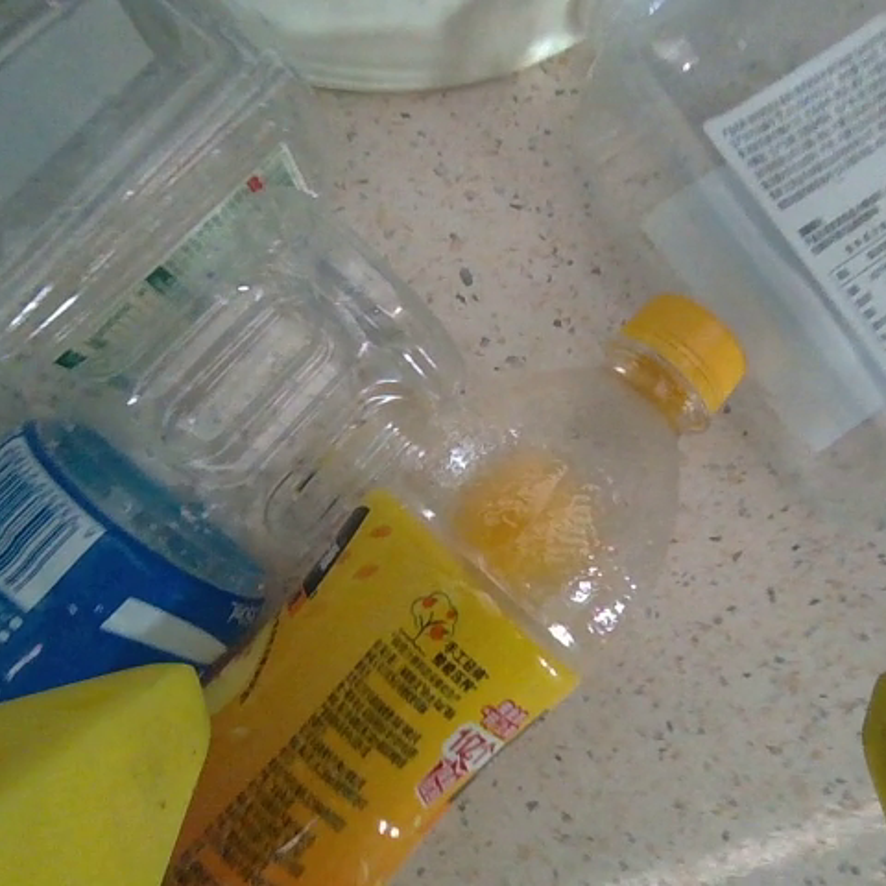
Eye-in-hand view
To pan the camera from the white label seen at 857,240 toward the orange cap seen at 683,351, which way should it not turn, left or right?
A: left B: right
B
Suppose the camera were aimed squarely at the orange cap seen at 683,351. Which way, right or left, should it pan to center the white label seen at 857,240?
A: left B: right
B
